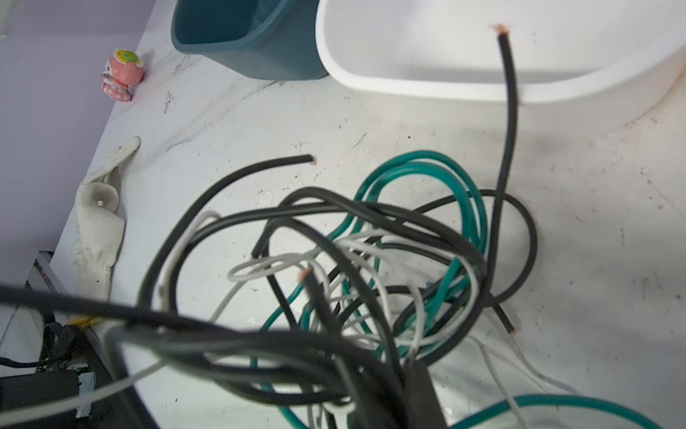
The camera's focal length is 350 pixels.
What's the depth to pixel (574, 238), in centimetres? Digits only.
13.7
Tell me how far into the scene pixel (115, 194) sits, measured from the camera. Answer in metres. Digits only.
0.452
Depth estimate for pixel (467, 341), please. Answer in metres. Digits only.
0.160
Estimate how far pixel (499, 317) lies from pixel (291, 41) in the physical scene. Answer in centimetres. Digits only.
18.6
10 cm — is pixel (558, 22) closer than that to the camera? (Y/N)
N.
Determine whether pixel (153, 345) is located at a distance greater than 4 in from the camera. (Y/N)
N.
